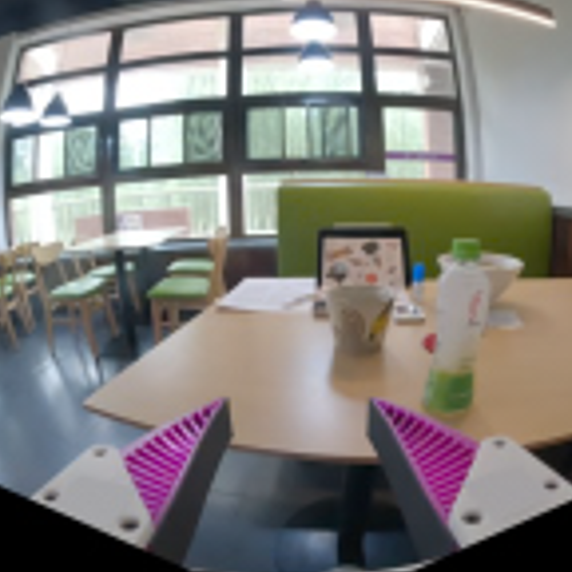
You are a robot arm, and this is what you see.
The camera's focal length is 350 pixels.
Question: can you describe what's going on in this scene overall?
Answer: a gripper with magenta ribbed fingers is facing a light wooden table in what looks like a cafe or canteen. the table holds a bottle, a cup, a bowl, some papers and a dark-framed item covered in stickers or pictures. behind it there's a green bench, big windows and more tables and chairs off to the left.

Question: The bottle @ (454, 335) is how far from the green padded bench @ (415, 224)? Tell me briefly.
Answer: Approximately 1.20 meters.

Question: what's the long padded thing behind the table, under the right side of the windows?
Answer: a green bench seat back

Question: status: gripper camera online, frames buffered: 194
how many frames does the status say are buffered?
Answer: the status says 194 frames are buffered.

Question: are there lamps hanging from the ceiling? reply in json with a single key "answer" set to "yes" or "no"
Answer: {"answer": "yes"}

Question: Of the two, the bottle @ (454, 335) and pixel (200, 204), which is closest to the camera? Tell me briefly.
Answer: Going with the bottle @ (454, 335).

